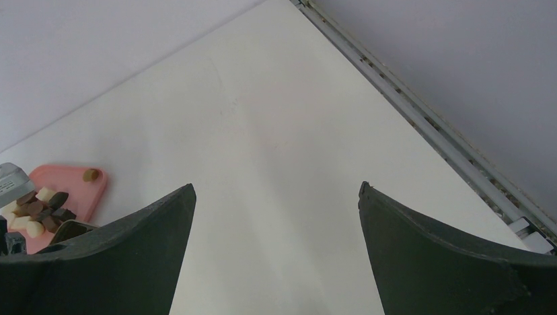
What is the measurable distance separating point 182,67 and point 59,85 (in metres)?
0.27

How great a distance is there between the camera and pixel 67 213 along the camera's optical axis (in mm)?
508

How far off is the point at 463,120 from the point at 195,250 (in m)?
0.43

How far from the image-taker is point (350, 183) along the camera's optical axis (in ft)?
1.32

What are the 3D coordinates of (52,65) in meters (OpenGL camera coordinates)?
(-0.472, 0.192, -0.598)

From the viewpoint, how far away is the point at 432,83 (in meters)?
0.43

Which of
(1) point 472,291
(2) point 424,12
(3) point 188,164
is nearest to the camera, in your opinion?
(1) point 472,291

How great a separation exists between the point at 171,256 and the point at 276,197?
12.20 inches

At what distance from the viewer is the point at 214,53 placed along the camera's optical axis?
630 millimetres

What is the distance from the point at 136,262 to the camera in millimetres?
87

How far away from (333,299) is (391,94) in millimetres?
330

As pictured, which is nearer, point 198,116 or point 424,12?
point 424,12

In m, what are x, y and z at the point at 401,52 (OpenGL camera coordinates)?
(0.197, 0.168, -0.460)

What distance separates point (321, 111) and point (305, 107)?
1.17 inches

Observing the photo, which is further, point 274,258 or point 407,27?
point 407,27

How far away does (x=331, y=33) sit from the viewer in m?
0.57

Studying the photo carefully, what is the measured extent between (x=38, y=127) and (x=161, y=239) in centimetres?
79.0

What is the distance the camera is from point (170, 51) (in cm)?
67.5

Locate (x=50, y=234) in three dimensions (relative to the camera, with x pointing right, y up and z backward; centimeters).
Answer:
(-40.7, -13.7, -51.2)

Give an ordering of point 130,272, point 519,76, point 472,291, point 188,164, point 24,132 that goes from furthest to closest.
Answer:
point 24,132
point 188,164
point 519,76
point 130,272
point 472,291

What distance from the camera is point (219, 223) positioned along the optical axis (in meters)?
0.43

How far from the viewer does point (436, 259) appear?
0.249 feet

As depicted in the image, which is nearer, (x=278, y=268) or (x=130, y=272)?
(x=130, y=272)
